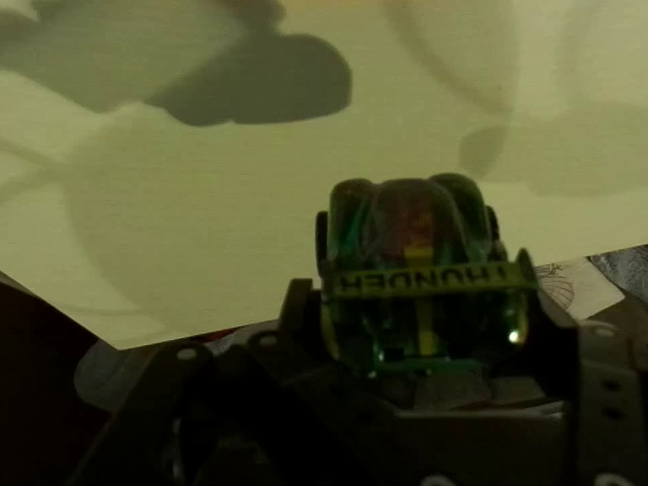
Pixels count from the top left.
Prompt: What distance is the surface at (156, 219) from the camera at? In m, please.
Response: 0.249 m

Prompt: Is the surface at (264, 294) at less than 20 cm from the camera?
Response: no

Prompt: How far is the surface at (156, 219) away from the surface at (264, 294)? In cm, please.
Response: 10.0 cm

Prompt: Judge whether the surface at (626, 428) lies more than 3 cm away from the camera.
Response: yes

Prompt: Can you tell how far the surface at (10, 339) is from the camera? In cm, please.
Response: 173.3 cm

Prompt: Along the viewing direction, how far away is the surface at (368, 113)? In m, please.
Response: 0.207 m

